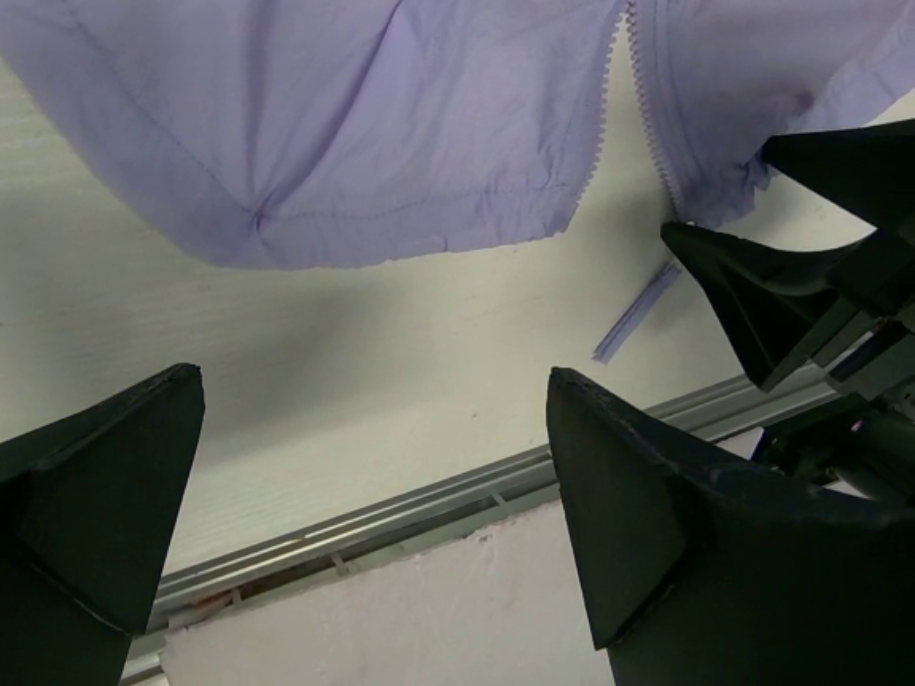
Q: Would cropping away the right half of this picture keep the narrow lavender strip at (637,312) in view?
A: No.
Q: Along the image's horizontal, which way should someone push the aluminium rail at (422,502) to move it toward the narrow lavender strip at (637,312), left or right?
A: Right.
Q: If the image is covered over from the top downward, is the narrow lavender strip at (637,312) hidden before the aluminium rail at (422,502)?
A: Yes.
